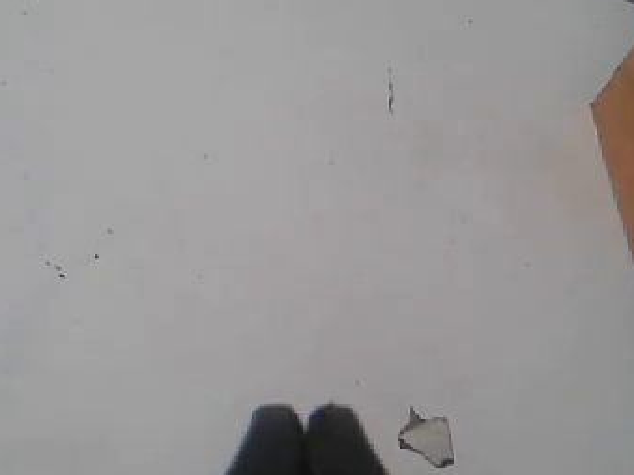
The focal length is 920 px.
The estimated depth of point (358, 165) from the camera is 417 mm.
The depth of point (500, 105) minus the depth of point (32, 100) comes out to 139 mm.
The direct distance between point (257, 40) and point (532, 195) works out to 157 mm.
Point (532, 195) sits 454 mm from the camera.
Looking at point (590, 296) and point (32, 180), what sits nearer the lens is point (32, 180).
In this image, the depth of point (257, 40) is roughly 461 mm.
